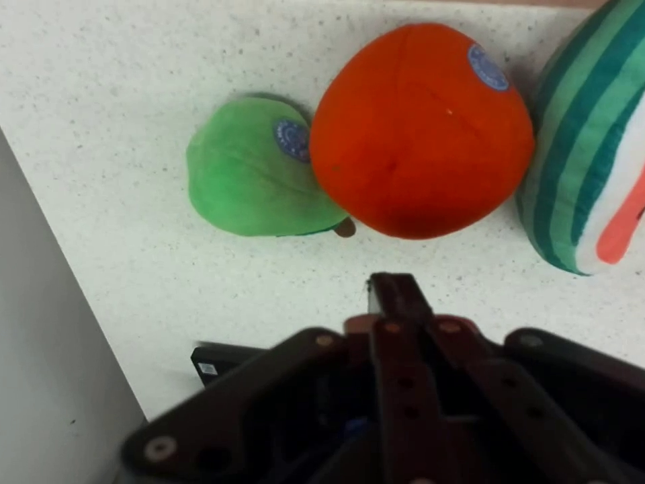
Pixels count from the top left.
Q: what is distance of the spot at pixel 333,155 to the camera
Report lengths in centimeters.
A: 18.0
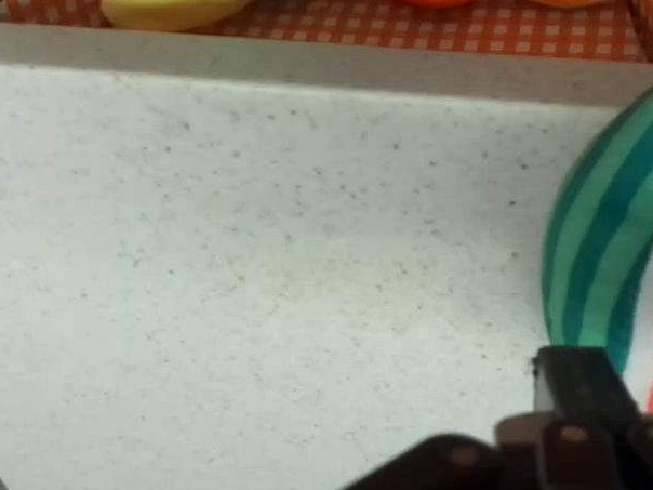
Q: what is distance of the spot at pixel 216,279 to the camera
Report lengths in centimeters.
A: 30.7
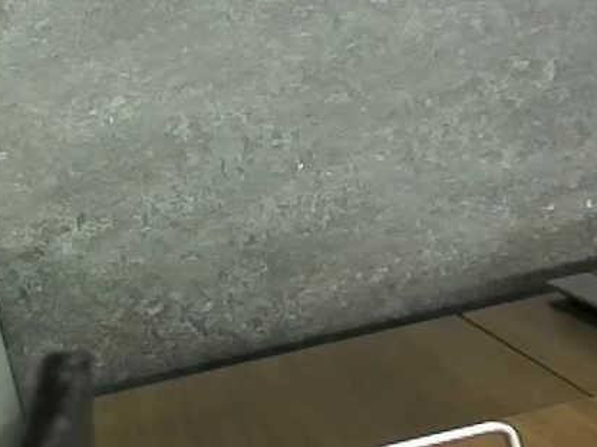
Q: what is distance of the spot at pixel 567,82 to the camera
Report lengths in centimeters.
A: 133.8
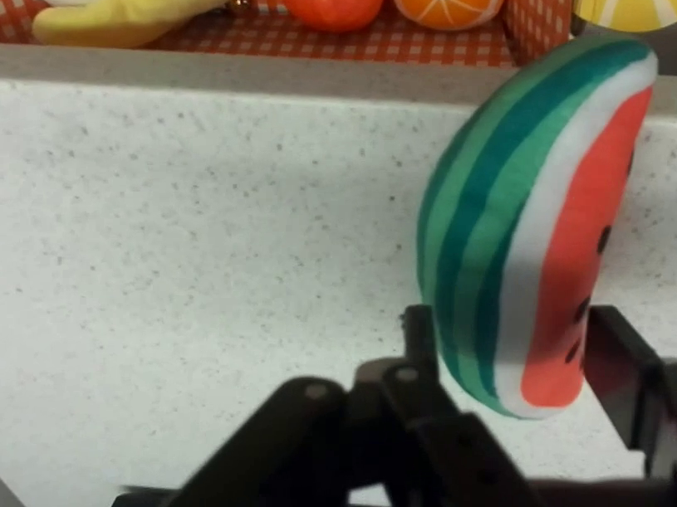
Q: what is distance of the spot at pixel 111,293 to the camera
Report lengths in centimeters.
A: 27.3
